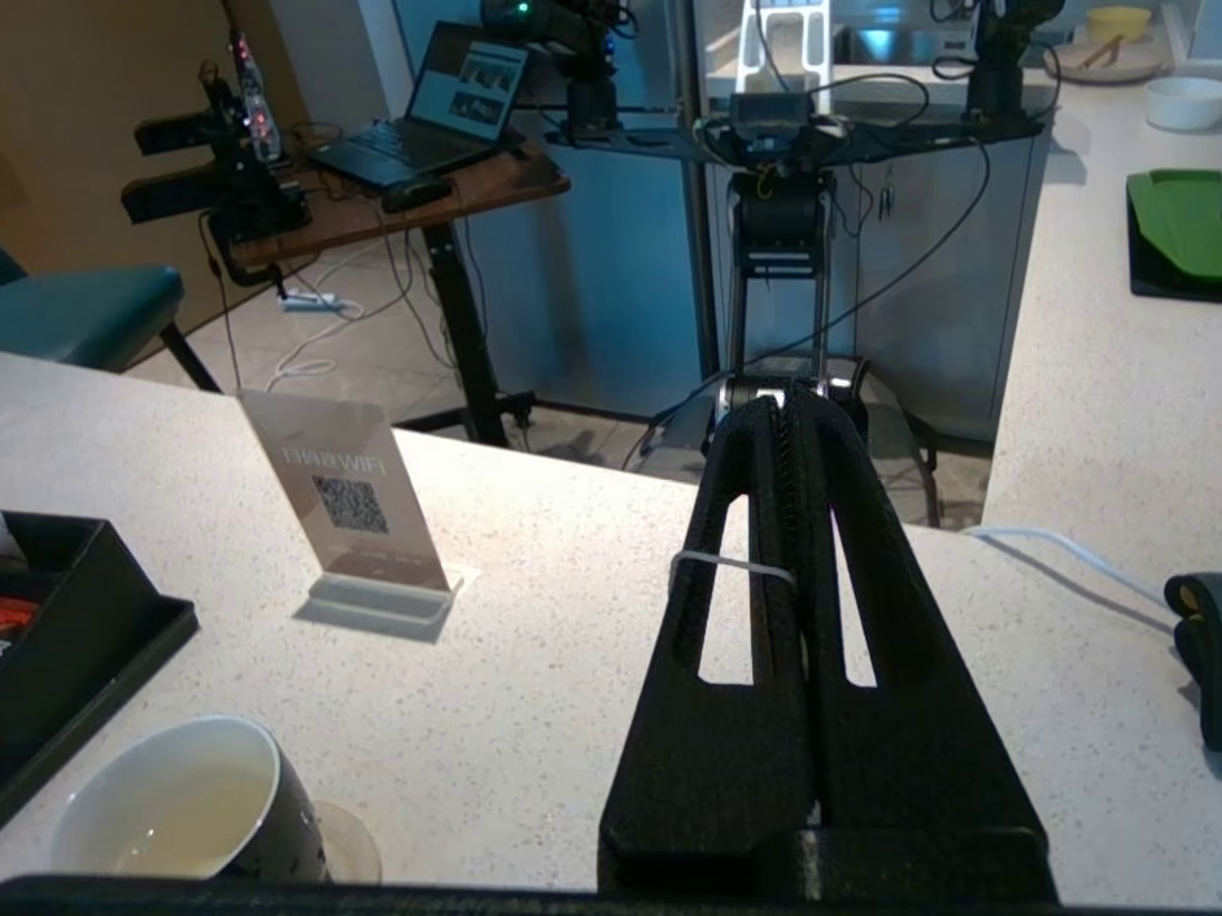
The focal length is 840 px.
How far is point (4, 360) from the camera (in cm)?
88.3
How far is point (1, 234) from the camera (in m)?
2.163
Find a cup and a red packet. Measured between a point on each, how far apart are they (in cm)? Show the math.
Cup: pixel (195, 807), depth ≈ 37.9 cm
Red packet: pixel (4, 615), depth ≈ 49.8 cm
Difference across the image ≈ 20.0 cm
Depth difference = 49.8 − 37.9 = 11.9 cm
Straight-line distance = √(difference across the image² + depth difference²) = √(20.0² + 11.9²) = 23.3 cm
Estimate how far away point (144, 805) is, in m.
0.372
